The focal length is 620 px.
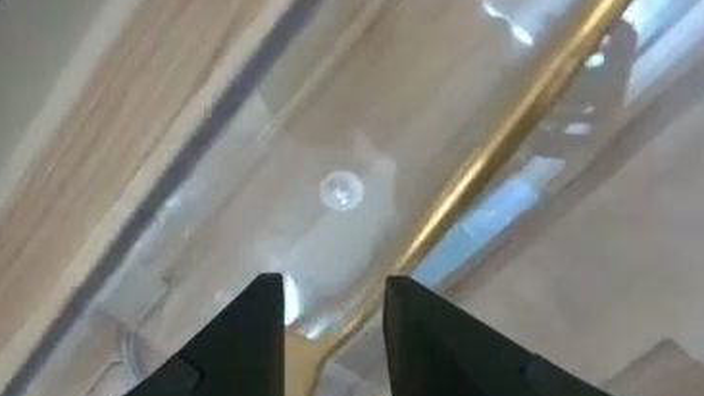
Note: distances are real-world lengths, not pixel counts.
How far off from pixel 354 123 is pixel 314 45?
0.02m

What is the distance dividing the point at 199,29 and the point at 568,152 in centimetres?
9.2

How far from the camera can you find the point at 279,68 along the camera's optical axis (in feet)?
0.49

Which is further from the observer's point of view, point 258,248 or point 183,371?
point 258,248

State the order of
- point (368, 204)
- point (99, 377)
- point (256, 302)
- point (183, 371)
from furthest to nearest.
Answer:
1. point (99, 377)
2. point (368, 204)
3. point (256, 302)
4. point (183, 371)

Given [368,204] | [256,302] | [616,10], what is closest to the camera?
[256,302]

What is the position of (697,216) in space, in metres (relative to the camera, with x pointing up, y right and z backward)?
(-0.004, 0.081, -0.157)

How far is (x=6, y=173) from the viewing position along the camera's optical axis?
0.534ft

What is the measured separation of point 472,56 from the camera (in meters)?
0.14

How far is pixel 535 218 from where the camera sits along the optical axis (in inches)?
6.28

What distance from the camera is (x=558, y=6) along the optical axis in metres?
0.14

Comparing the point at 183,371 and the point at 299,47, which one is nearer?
the point at 183,371

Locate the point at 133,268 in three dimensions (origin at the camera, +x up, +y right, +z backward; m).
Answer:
(-0.020, -0.062, -0.172)

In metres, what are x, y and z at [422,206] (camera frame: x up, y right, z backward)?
(-0.002, 0.017, -0.160)

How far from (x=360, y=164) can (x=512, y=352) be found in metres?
0.09

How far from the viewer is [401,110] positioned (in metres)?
0.15

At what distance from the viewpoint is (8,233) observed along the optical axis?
6.69 inches

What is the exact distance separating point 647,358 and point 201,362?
142mm

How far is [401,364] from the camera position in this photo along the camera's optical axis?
0.10 meters

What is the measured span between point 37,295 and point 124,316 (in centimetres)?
2.8

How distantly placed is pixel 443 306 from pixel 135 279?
0.11 metres

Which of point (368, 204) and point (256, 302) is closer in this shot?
point (256, 302)

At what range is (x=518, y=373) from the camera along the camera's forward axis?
7.2 centimetres
